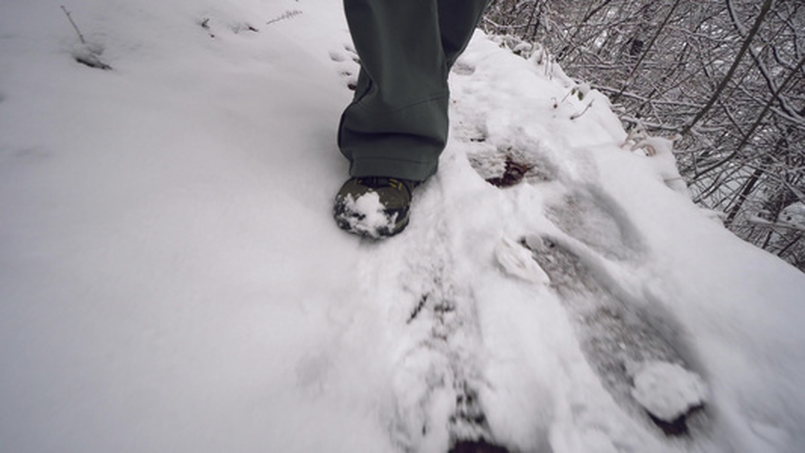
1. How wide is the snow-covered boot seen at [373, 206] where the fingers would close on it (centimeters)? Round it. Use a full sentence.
A grasp on the snow-covered boot seen at [373, 206] requires a jaw opening of about 11 centimeters.
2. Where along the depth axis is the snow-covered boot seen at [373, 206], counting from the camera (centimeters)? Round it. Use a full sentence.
The estimated depth of the snow-covered boot seen at [373, 206] from the camera is 53 centimeters.
